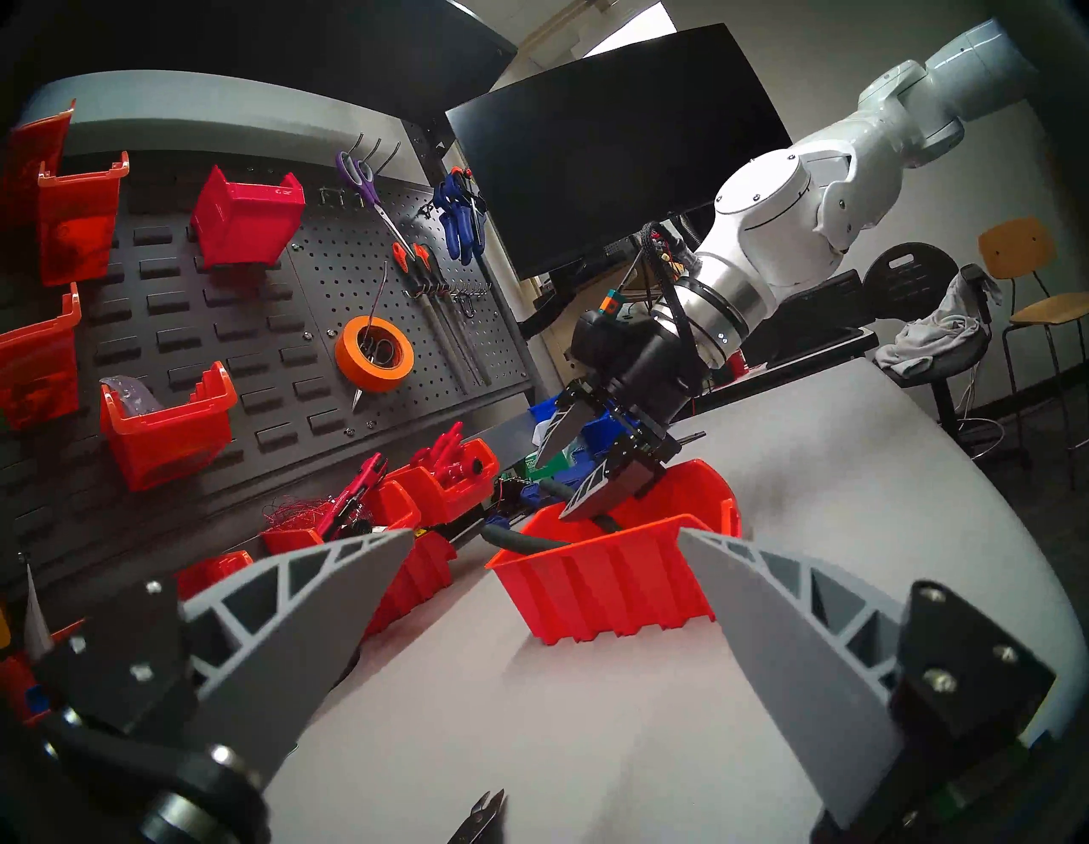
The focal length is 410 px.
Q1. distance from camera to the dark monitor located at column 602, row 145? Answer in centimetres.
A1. ~70.9 cm

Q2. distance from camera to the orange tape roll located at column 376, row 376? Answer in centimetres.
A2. ~57.9 cm

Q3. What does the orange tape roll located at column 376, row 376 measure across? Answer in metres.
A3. ~0.113 m

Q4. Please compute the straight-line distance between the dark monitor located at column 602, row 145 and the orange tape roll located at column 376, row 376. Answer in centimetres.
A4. ~57.8 cm

